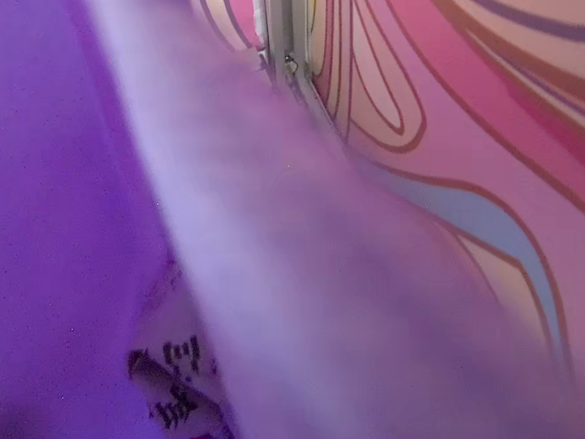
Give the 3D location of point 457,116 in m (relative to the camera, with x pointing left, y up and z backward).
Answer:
(-0.069, 0.044, -0.210)

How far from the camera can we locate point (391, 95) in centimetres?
26.9

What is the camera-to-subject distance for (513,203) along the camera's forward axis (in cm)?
19.5

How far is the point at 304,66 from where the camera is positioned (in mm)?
402

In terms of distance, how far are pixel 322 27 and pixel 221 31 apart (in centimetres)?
9.6

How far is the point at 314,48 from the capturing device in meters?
0.384

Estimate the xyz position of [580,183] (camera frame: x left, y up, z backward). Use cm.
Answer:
(-8.5, 1.2, -15.7)

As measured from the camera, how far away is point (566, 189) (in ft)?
0.538

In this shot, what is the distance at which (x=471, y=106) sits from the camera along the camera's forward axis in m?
0.196

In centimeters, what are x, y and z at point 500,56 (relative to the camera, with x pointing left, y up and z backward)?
(-7.1, 5.4, -16.9)

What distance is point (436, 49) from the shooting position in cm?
20.6

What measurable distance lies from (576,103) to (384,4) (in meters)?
0.121

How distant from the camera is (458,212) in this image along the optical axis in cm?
24.6

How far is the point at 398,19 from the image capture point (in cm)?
22.7

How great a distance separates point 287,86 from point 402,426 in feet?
1.127
